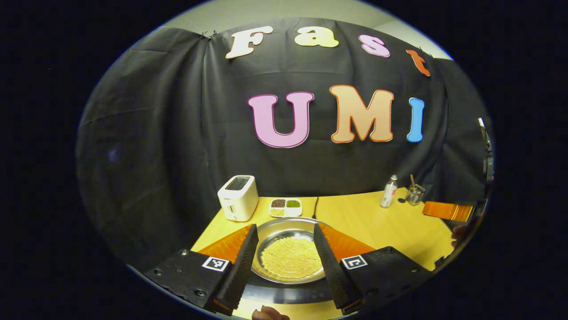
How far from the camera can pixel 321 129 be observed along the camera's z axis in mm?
592

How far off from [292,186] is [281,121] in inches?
14.88

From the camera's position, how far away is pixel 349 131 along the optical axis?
572 mm

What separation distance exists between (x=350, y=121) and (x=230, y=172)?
0.678m

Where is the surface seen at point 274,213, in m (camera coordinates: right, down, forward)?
(-0.047, 0.262, 0.593)

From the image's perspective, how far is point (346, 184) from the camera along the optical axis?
0.704 meters

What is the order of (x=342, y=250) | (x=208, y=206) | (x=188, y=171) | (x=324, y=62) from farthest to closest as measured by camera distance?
1. (x=208, y=206)
2. (x=188, y=171)
3. (x=324, y=62)
4. (x=342, y=250)

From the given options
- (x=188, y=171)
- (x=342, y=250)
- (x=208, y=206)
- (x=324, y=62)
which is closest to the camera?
(x=342, y=250)

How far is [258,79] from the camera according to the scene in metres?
0.550

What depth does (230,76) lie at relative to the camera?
55.8 centimetres

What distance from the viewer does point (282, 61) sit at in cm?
50.1

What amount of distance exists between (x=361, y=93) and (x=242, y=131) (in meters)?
0.596

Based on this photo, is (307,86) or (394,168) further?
(394,168)

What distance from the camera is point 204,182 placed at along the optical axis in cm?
66.2

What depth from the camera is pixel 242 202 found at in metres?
0.511

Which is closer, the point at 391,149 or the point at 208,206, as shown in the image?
the point at 391,149

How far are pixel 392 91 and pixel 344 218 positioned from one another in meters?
0.725

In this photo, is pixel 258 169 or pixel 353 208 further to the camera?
pixel 258 169

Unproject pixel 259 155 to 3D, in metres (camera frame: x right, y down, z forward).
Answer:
(-0.126, -0.034, 0.688)

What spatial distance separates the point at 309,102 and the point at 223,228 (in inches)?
27.84

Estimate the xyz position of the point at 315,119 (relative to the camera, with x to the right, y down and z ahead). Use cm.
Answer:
(13.3, -20.9, 57.8)

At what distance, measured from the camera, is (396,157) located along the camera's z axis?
603 mm

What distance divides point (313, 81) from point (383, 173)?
646mm
